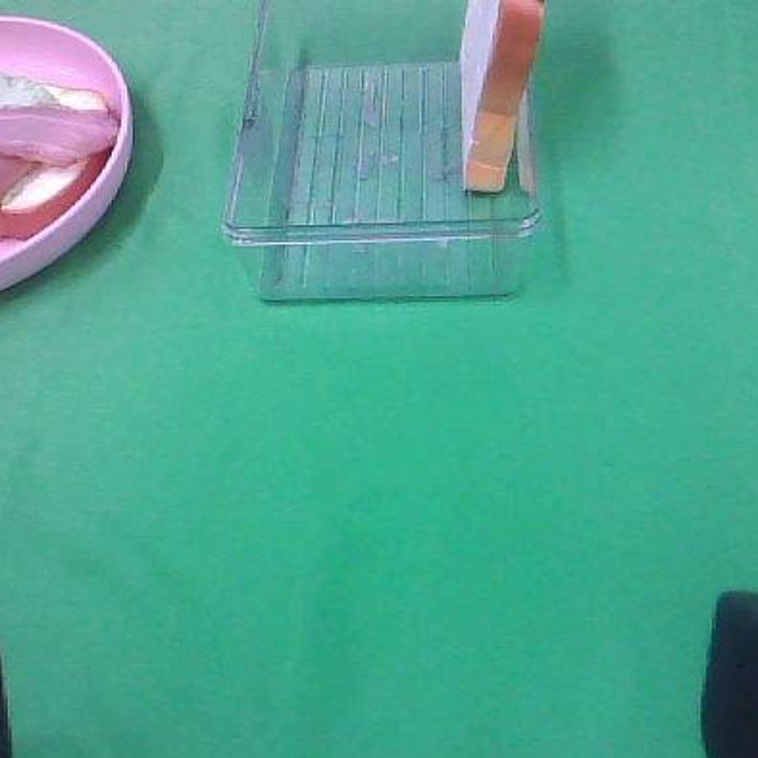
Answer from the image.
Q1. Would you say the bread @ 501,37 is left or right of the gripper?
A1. Right

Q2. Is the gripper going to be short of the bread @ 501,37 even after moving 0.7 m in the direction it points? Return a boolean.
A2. False

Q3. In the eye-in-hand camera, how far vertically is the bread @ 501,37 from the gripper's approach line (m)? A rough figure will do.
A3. 0.08 m up

